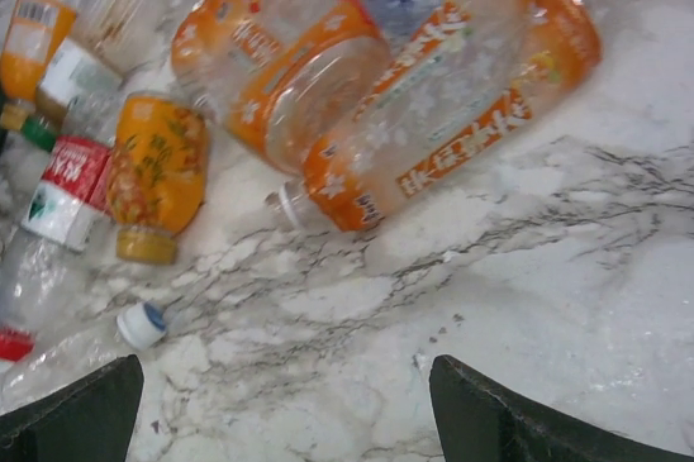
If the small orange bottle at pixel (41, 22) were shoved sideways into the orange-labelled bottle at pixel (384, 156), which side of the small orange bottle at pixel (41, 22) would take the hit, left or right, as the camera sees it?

Right

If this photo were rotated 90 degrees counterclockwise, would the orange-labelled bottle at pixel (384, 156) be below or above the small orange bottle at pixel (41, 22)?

Above

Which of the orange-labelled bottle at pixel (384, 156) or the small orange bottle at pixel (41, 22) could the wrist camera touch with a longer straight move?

The small orange bottle

